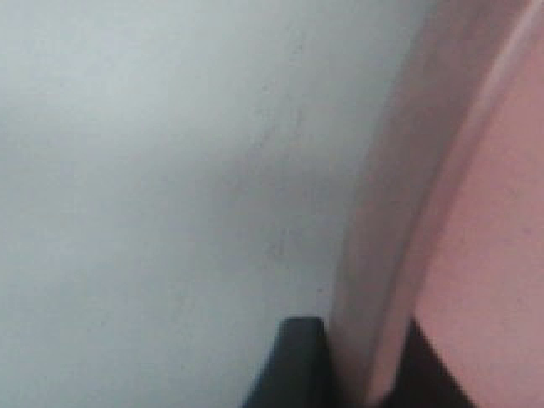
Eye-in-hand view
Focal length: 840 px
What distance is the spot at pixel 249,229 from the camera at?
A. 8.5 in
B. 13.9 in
A
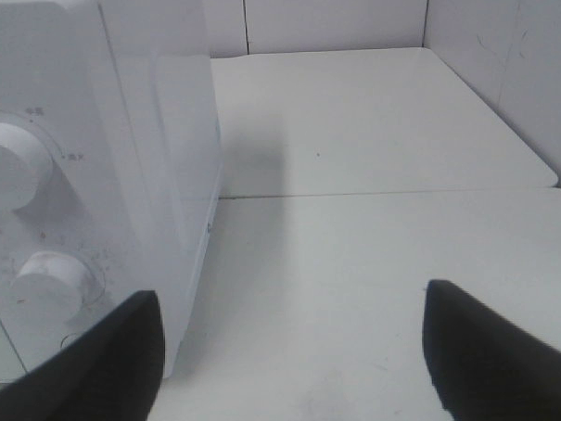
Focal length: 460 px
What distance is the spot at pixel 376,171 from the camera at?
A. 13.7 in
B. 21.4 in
B
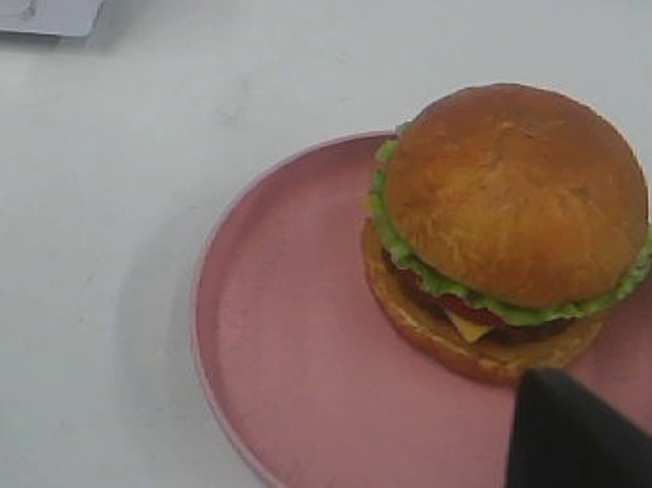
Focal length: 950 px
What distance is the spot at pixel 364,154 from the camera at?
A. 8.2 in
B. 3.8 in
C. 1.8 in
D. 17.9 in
D
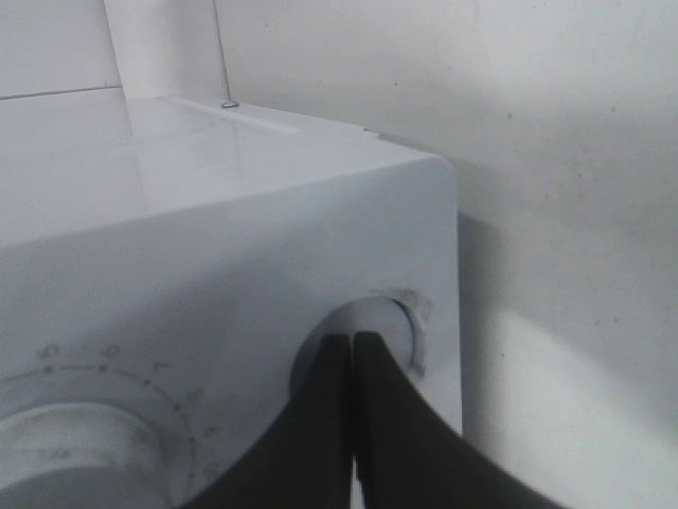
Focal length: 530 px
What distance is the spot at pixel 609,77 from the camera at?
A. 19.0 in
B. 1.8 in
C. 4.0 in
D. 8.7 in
C
